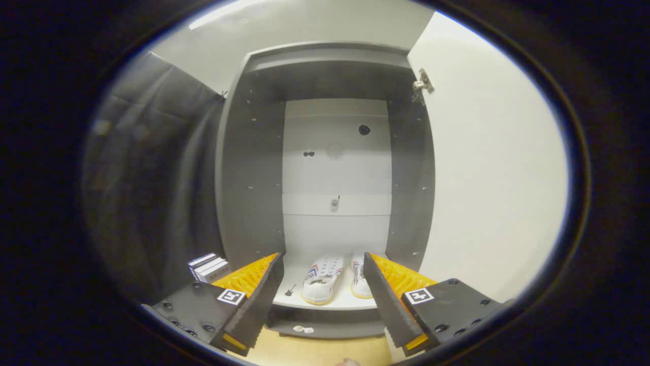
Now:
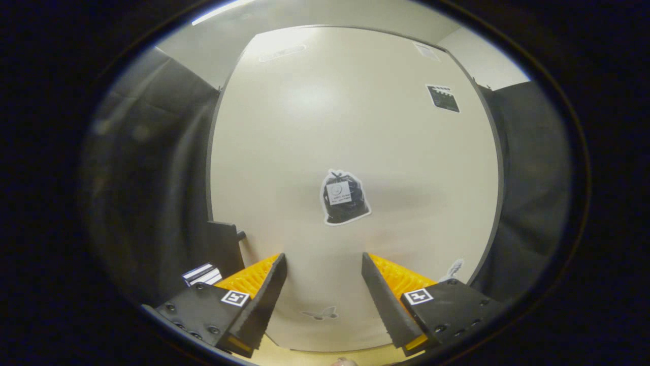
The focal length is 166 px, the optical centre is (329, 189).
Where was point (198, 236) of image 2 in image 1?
[204, 230]
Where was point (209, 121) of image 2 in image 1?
[215, 125]
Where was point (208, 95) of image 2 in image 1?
[213, 100]
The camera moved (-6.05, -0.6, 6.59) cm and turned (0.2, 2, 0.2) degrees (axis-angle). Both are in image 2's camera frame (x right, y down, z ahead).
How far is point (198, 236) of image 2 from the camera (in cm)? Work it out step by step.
Match in image 1: (204, 230)
Lens distortion: too large to triangulate
Estimated depth: about 55.5 cm
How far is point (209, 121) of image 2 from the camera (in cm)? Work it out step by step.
Match in image 1: (215, 125)
Lens distortion: too large to triangulate
Estimated depth: about 63.8 cm
